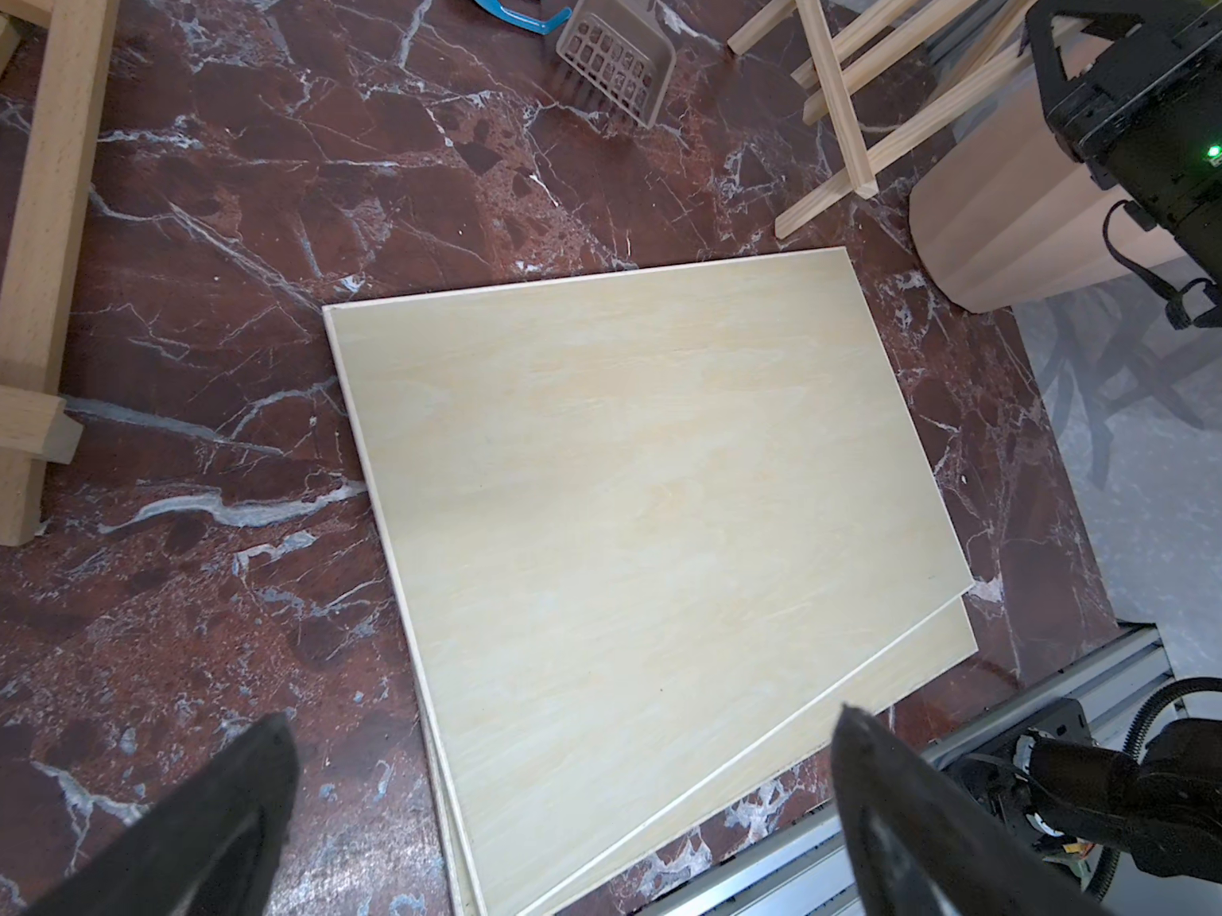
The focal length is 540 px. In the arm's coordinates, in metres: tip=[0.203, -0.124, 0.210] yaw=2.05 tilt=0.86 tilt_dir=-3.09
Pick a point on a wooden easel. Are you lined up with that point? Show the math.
Wooden easel: at (5, 417)
Where the gripper would land if lowered straight down: (388, 658)
Offset right in the image ≈ -0.147 m
Offset up in the image ≈ 0.083 m
Image right, in the arm's axes = (cos(yaw), sin(yaw)) = (cos(2.05), sin(2.05)) = (-0.461, 0.887)
Image up, in the arm's axes = (-sin(yaw), cos(yaw)) = (-0.887, -0.461)
Move = offset right × image right + offset up × image up = -0.147 × (-0.461, 0.887) + 0.083 × (-0.887, -0.461) = (-0.006, -0.169) m
New position = tip + move = (0.203, -0.124) + (-0.006, -0.169) = (0.197, -0.293) m
Length of the move = √((-0.006)² + (-0.169)²) = 0.169 m
Lined up (within 0.02 m)? 0.169 ≥ 0.02, so no
